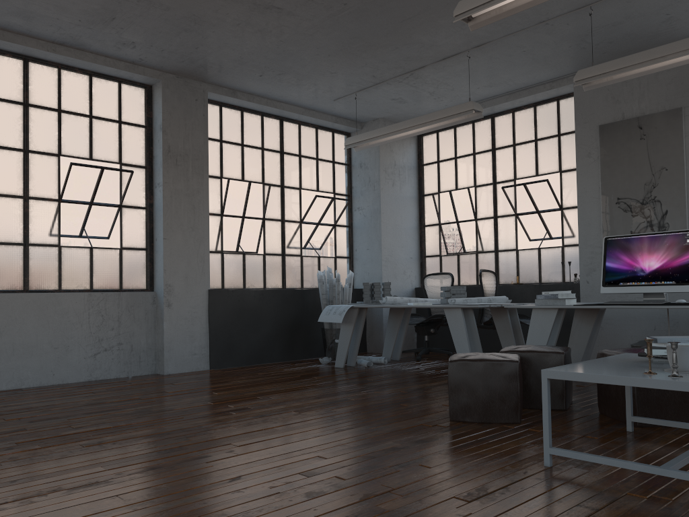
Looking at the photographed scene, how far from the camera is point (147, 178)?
6.53 metres

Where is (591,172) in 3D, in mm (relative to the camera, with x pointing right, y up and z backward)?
(2747, 1138, -6626)

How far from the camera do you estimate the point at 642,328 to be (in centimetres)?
622

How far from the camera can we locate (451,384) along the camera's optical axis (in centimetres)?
375

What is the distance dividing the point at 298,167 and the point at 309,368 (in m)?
2.85

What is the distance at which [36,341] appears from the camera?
5.66m

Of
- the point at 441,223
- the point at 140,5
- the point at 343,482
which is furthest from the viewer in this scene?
the point at 441,223

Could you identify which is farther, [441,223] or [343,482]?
[441,223]

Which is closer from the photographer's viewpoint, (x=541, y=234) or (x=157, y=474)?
(x=157, y=474)

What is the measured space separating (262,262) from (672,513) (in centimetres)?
595

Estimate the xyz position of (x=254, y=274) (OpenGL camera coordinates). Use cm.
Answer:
(-113, 1, -748)

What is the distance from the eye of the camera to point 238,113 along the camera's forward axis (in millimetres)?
7410

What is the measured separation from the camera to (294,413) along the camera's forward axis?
412 centimetres

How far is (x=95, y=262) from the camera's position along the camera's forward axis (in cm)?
614

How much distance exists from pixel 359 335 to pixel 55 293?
314 centimetres

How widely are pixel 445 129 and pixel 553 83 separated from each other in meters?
1.83

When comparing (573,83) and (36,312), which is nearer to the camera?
(36,312)

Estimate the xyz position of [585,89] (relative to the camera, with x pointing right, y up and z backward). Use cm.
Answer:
(212, 162, -523)

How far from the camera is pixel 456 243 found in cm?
847

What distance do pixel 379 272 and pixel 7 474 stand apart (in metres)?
5.91

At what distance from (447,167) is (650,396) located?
5472mm

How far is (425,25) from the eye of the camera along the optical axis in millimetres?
5456

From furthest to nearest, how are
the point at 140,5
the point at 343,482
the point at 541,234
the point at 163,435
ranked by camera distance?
the point at 541,234
the point at 140,5
the point at 163,435
the point at 343,482
